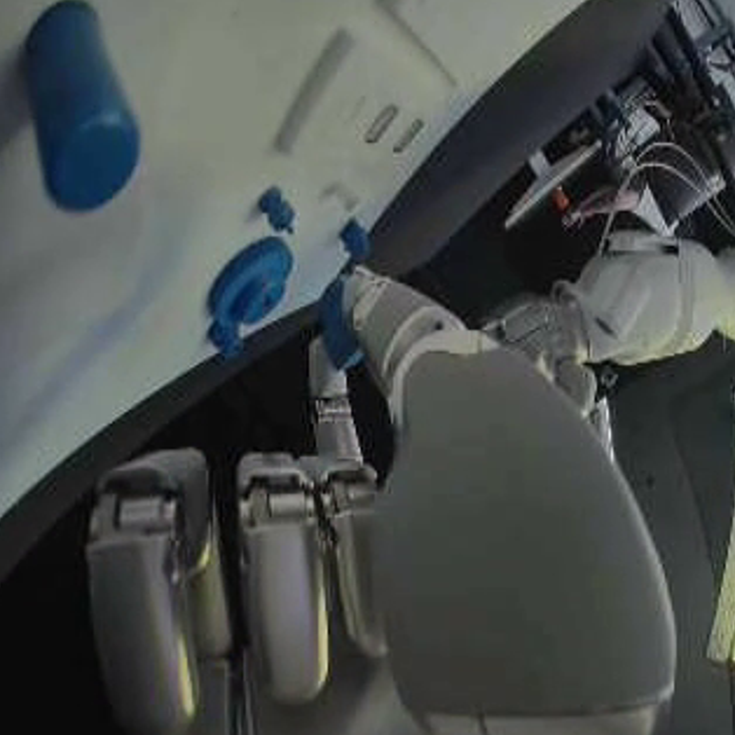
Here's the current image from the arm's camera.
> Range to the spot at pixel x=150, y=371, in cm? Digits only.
18.6
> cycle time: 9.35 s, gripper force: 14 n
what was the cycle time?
9.35 s
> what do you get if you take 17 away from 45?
45 minus 17 is 28.
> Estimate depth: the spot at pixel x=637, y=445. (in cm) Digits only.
167.3
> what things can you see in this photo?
there's a pale table with a blue cylinder and some smaller blue parts, a grey robot hand, and some cables and equipment in the background.
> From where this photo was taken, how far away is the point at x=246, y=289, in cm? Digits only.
19.1
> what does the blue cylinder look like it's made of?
probably plastic
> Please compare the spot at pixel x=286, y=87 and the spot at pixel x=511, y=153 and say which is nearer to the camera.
spot at pixel x=286, y=87
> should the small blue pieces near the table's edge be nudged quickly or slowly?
slowly
